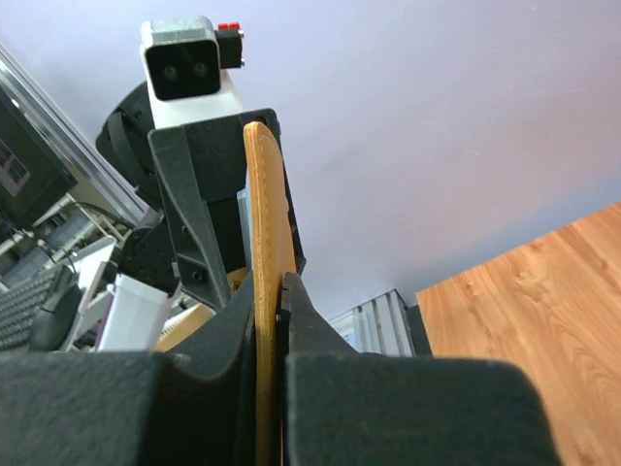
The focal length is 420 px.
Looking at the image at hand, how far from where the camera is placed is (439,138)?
0.647 meters

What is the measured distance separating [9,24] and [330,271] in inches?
24.84

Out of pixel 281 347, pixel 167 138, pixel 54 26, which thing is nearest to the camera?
pixel 281 347

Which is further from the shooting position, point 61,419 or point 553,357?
point 553,357

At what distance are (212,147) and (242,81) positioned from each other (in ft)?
1.375

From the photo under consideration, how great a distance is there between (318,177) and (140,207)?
304mm

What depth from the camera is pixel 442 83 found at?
60.8cm

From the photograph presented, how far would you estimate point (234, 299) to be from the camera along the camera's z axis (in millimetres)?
115

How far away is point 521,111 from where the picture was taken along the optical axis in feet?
2.044

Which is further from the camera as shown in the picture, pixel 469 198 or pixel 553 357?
pixel 469 198

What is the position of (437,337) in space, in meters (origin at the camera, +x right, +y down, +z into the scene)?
(0.191, 0.158, 0.639)

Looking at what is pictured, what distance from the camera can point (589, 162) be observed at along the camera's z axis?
2.150ft

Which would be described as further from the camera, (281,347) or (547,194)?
(547,194)

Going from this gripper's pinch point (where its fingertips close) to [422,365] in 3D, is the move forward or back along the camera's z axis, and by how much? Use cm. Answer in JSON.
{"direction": "back", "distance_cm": 11.4}

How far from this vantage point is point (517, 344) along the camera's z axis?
1.814 feet

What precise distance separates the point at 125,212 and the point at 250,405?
2.228 ft

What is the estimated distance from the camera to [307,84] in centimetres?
61.5

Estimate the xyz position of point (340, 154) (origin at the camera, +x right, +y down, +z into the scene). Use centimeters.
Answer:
(4.6, -12.4, 66.4)

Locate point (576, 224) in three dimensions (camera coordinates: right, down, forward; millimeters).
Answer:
(410, -13, 656)

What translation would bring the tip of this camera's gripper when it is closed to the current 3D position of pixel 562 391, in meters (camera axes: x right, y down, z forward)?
(0.293, 0.159, 0.326)

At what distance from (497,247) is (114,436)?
2.541 feet

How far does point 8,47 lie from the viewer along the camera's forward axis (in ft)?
1.945

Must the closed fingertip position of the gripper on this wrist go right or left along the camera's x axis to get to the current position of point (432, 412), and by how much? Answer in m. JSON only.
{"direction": "right", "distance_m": 0.022}

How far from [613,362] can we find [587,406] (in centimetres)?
6.0

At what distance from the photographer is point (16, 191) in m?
0.632

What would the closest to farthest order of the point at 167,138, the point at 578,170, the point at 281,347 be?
the point at 281,347, the point at 167,138, the point at 578,170

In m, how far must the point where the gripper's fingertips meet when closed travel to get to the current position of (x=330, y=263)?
0.616
